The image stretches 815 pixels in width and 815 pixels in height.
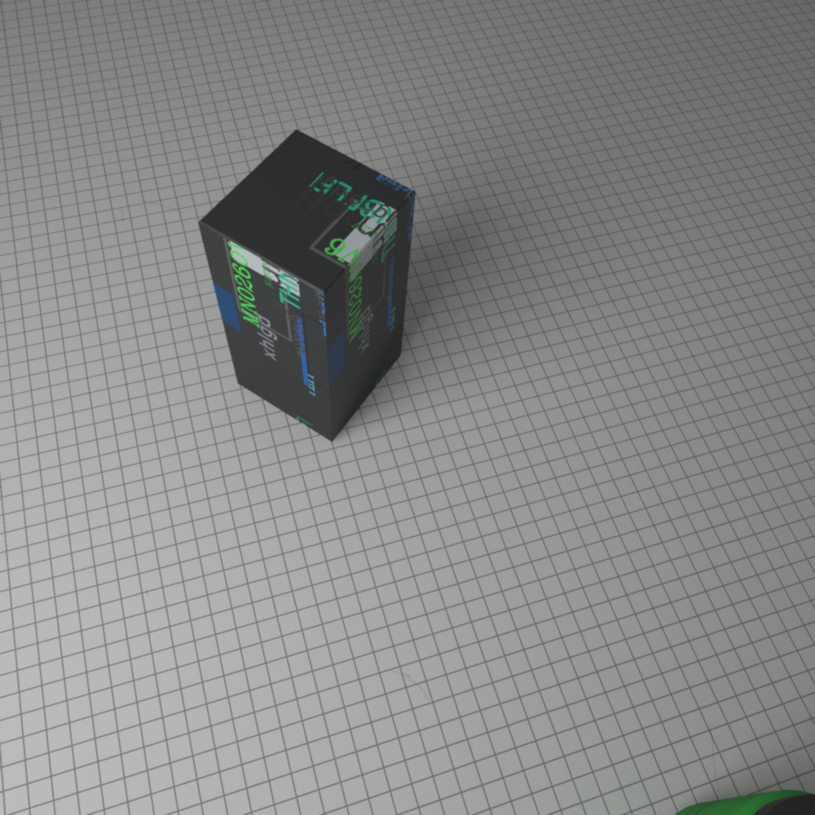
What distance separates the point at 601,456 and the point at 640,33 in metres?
0.373

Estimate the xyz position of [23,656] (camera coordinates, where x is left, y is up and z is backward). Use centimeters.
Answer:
(18.1, -11.7, -38.4)

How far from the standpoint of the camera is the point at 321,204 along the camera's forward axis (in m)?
0.352

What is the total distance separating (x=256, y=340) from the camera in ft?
1.317

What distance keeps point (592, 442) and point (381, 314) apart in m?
0.143

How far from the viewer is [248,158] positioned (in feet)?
1.790

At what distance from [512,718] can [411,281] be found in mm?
258

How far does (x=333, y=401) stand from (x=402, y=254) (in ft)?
0.267

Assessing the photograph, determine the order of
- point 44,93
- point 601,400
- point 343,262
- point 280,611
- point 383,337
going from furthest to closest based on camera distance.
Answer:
point 44,93 → point 601,400 → point 383,337 → point 280,611 → point 343,262

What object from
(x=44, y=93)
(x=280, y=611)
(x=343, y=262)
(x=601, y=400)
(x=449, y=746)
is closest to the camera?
(x=343, y=262)

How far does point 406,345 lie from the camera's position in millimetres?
481

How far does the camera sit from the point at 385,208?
0.353 metres

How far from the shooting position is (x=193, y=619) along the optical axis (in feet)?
1.301

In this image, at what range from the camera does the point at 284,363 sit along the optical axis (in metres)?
0.402

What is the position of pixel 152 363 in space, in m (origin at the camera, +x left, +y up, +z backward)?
(0.145, 0.025, -0.465)

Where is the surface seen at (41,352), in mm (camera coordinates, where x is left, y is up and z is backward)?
(208, 31, -464)

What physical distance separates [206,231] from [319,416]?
12.1cm

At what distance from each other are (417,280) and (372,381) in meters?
0.085

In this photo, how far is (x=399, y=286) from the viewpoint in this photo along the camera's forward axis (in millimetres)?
408

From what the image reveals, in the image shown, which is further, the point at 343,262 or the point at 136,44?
the point at 136,44

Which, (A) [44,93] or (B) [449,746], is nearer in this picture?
(B) [449,746]

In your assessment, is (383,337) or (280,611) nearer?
(280,611)

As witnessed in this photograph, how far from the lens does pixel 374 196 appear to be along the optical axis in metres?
0.356
